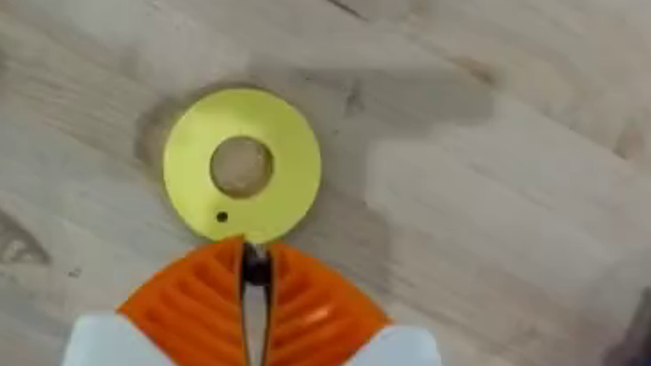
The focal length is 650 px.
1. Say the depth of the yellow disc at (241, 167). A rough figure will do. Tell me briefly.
The camera is 37 centimetres from the yellow disc at (241, 167).
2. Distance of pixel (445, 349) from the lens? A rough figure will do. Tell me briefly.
Close to 41 centimetres.
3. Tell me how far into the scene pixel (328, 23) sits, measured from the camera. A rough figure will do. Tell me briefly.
Roughly 37 centimetres.
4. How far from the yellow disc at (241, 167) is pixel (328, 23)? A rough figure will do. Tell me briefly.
I'd say 9 centimetres.
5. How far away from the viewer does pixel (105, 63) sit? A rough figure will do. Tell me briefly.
Around 36 centimetres.
